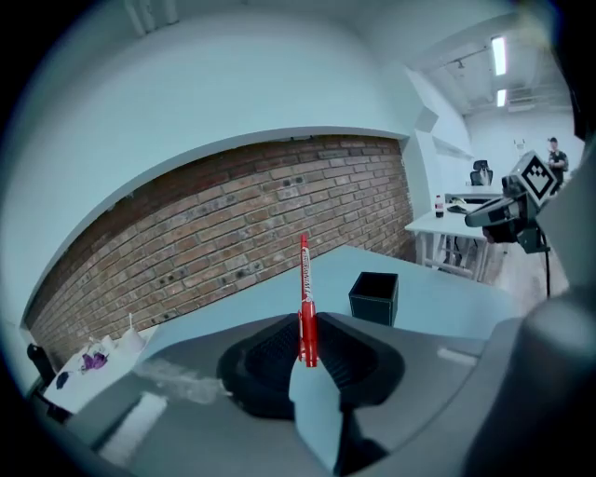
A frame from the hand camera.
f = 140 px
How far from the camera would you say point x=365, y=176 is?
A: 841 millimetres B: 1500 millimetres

A

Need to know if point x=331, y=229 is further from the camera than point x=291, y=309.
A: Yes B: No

A

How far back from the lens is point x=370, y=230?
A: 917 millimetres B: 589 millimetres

A

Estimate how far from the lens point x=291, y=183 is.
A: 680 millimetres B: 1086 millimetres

A

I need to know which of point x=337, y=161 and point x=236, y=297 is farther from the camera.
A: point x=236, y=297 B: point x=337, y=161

B

